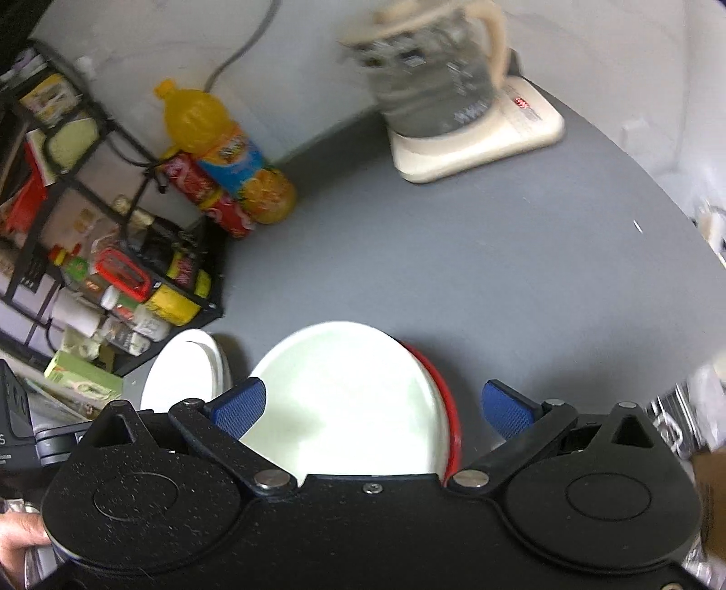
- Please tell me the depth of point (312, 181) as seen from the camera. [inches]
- 20.9 in
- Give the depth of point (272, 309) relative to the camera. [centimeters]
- 42.7 cm
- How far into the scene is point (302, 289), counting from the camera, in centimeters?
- 41.9 cm
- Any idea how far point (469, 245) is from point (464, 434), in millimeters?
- 190 mm
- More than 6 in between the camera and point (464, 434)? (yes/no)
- Yes
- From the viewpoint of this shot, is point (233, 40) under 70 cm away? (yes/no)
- Yes
